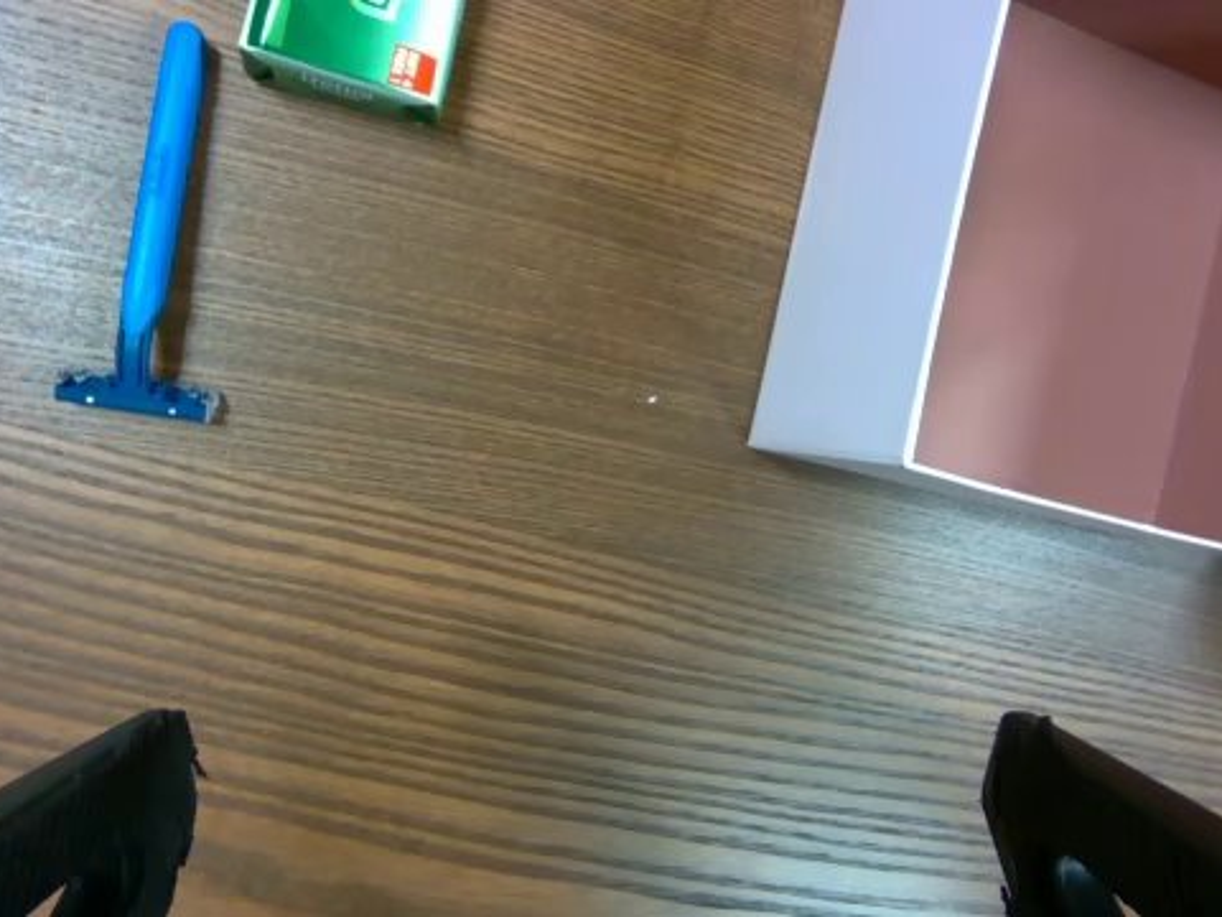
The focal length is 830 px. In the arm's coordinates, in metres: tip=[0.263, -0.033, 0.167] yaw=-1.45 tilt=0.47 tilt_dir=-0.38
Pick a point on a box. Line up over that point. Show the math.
Box: pixel (365, 52)
Where the gripper would land: (459, 535)
Offset right in the picture ≈ -0.028 m
Offset up in the picture ≈ 0.141 m
Picture right, in the arm's axes = (cos(yaw), sin(yaw)) = (cos(-1.45), sin(-1.45)) = (0.121, -0.993)
Picture up, in the arm's axes = (-sin(yaw), cos(yaw)) = (0.993, 0.121)
Move = offset right × picture right + offset up × picture up = -0.028 × (0.121, -0.993) + 0.141 × (0.993, 0.121) = (0.137, 0.045) m
Target = tip + move = (0.263, -0.033) + (0.137, 0.045) = (0.400, 0.012) m
Distance to move = √(0.137² + 0.045²) = 0.144 m
Already lined up (within 0.02 m)? 0.144 ≥ 0.02, so no
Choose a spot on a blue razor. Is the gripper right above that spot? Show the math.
Blue razor: pixel (131, 393)
Where the gripper would land: (459, 535)
Offset right in the picture ≈ -0.095 m
Offset up in the picture ≈ 0.045 m
Picture right, in the arm's axes = (cos(yaw), sin(yaw)) = (cos(-1.45), sin(-1.45)) = (0.121, -0.993)
Picture up, in the arm's axes = (-sin(yaw), cos(yaw)) = (0.993, 0.121)
Move = offset right × picture right + offset up × picture up = -0.095 × (0.121, -0.993) + 0.045 × (0.993, 0.121) = (0.033, 0.100) m
Target = tip + move = (0.263, -0.033) + (0.033, 0.100) = (0.296, 0.067) m
Distance to move = √(0.033² + 0.100²) = 0.105 m
Lined up (within 0.02 m)? 0.105 ≥ 0.02, so no
